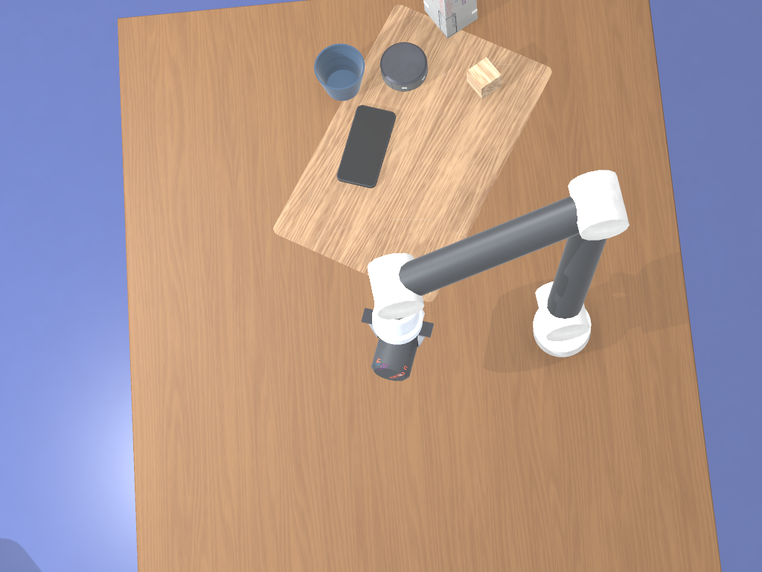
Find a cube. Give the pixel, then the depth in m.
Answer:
(484, 78), 4.140 m

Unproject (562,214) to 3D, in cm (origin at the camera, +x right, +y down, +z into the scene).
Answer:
(27.4, -10.8, 350.5)

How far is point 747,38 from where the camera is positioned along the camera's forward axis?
195.69 inches

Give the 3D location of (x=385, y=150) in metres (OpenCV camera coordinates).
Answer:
(0.009, -0.242, 4.146)

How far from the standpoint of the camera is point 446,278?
361.1 cm

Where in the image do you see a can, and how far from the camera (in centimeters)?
(404,66), 416.9 centimeters

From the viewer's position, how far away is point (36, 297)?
15.979 ft

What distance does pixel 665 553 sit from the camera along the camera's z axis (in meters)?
3.868

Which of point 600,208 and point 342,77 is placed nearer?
point 600,208

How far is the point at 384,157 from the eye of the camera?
4147 mm

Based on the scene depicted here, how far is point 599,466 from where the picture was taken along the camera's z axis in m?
3.927

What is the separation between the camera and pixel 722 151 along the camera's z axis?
488.4cm

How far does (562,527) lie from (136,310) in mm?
835

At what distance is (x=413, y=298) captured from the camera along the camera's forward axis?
3.635m

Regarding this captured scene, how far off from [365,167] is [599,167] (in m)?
0.415

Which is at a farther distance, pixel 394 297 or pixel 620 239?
pixel 620 239

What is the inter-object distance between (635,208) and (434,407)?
502 millimetres

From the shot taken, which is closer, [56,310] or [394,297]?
[394,297]

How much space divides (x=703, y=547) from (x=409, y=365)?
1.882 ft
